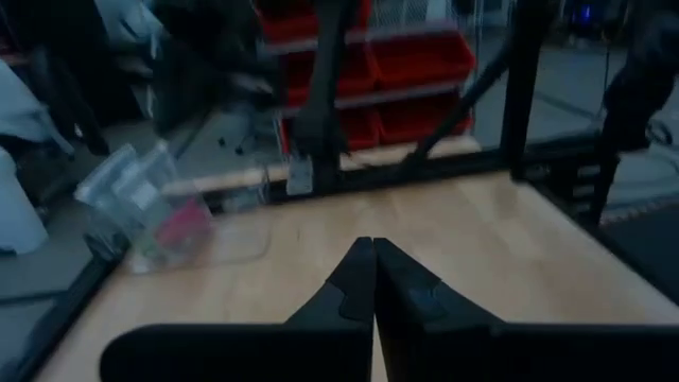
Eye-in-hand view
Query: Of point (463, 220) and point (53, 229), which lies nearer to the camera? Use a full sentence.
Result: Point (463, 220) and point (53, 229) differ in depth, and the closer of them is point (463, 220).
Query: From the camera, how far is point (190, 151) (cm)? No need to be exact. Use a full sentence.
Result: The depth of point (190, 151) is 323 cm.
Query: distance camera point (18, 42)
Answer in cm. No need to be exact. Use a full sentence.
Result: The range from the camera to point (18, 42) is 316 cm.
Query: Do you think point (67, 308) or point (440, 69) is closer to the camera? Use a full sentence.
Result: Between point (67, 308) and point (440, 69), the one closer to the camera is point (67, 308).
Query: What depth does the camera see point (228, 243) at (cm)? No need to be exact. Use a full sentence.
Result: The estimated depth of point (228, 243) from the camera is 57 cm.
